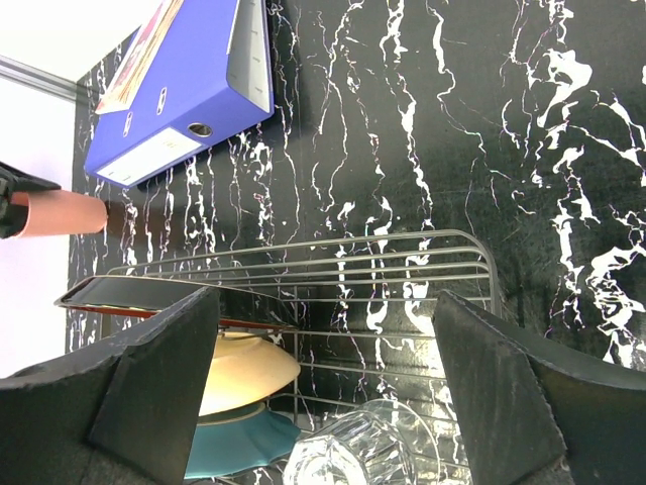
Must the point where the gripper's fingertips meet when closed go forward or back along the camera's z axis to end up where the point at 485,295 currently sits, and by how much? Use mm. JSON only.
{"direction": "forward", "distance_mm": 154}

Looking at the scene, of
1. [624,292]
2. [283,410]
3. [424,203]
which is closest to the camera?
[624,292]

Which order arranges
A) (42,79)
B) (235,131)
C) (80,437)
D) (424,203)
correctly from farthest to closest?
(42,79), (235,131), (424,203), (80,437)

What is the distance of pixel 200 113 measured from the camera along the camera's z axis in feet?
1.447

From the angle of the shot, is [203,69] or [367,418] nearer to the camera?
[367,418]

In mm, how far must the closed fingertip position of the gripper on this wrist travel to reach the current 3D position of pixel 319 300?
246

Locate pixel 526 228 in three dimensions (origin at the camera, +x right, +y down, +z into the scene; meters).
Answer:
(0.148, -0.013, 0.291)

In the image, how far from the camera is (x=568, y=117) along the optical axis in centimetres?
28.1

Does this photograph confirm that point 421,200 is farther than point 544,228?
Yes

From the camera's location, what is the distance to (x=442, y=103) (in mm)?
339

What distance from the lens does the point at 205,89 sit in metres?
0.418

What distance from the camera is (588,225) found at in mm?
268

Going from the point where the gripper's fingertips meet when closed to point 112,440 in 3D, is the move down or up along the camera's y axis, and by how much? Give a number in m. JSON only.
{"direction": "down", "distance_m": 0.019}

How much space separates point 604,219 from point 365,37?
0.274 metres

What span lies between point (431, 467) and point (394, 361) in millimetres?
87

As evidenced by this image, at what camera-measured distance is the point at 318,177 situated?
1.352ft

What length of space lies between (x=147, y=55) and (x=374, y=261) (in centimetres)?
45.5

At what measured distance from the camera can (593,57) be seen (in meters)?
0.276

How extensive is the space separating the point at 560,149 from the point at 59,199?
2.195 feet

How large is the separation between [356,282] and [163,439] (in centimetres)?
28.0

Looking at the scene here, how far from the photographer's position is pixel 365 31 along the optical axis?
394mm

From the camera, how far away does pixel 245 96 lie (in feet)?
1.371

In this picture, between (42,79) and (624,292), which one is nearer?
(624,292)

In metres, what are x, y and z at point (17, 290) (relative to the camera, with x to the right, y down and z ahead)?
(-0.553, 0.078, 0.698)

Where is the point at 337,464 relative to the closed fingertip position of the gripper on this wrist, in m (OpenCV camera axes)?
(0.008, 0.114, 0.092)

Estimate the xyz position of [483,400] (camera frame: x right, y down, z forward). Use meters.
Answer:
(0.041, 0.040, 0.101)

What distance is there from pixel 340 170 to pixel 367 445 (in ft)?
0.821
